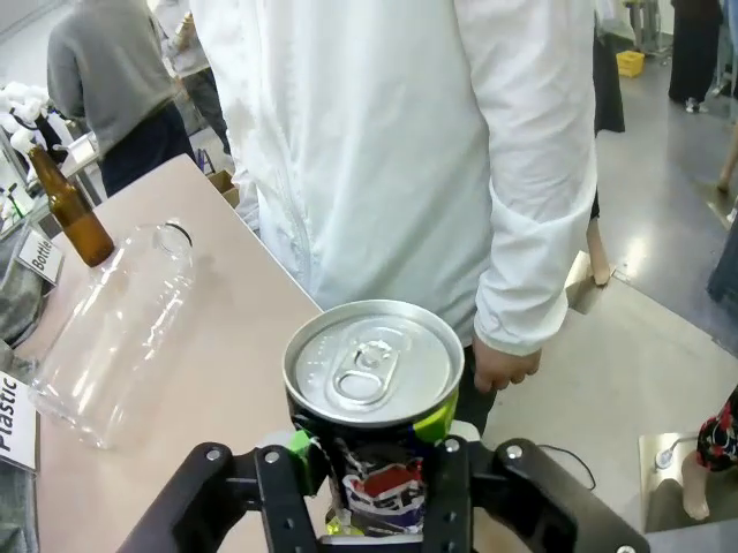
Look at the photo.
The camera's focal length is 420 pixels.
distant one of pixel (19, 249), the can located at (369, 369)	pixel (19, 249)
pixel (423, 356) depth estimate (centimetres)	11.1
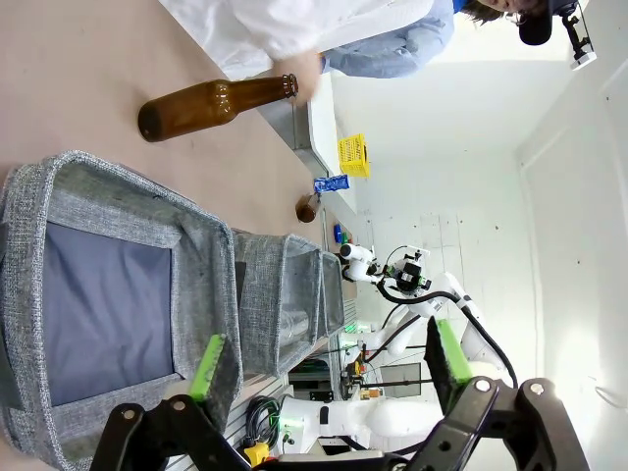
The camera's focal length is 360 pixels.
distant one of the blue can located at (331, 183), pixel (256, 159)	blue can located at (331, 183)
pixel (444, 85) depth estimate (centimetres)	218.7
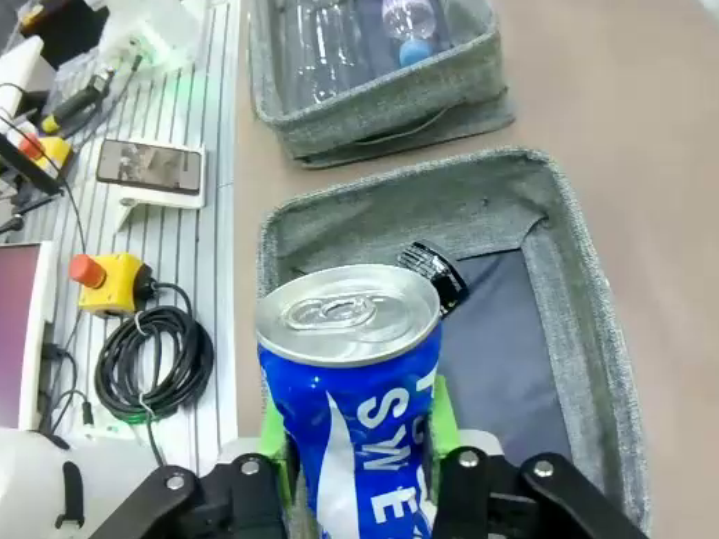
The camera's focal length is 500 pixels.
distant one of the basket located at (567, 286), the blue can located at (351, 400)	basket
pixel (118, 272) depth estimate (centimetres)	59.7
